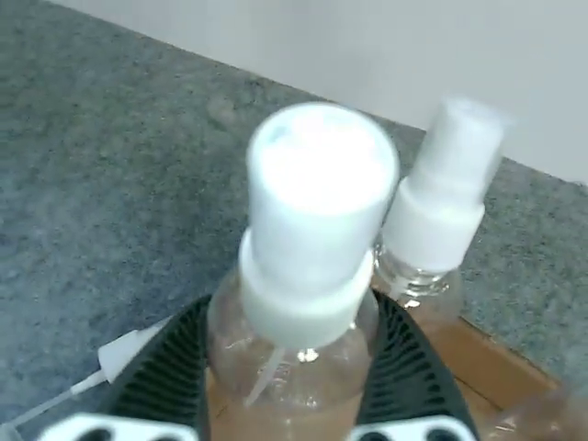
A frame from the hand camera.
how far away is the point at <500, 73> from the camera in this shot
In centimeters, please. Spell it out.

Twenty-four centimetres

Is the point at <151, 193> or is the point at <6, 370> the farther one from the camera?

The point at <151, 193>

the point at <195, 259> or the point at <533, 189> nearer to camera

The point at <195, 259>

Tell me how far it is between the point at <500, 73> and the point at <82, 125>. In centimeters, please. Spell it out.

Twenty-six centimetres

